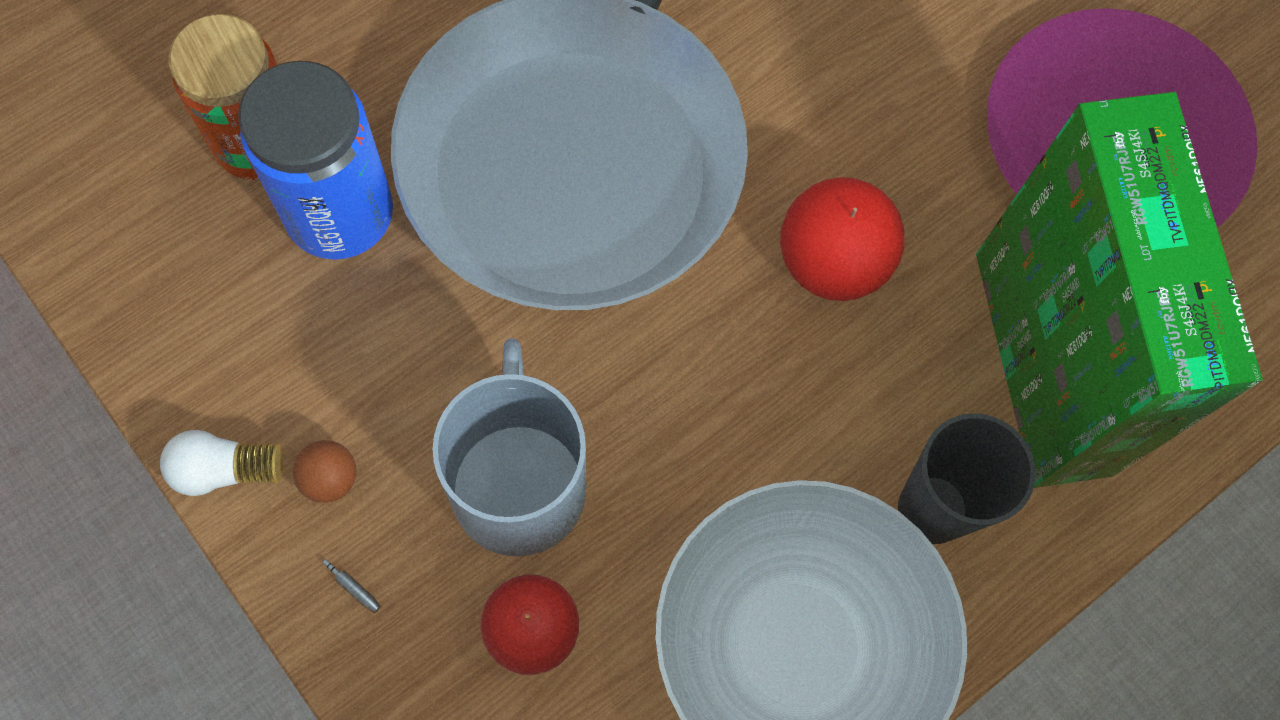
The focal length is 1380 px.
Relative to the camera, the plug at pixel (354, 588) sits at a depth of 870 millimeters.
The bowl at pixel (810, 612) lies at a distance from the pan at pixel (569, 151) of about 358 millimeters.
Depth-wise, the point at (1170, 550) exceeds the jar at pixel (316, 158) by 847 millimeters.
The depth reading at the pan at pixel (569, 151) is 975 millimeters.
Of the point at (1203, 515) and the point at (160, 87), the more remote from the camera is the point at (1203, 515).
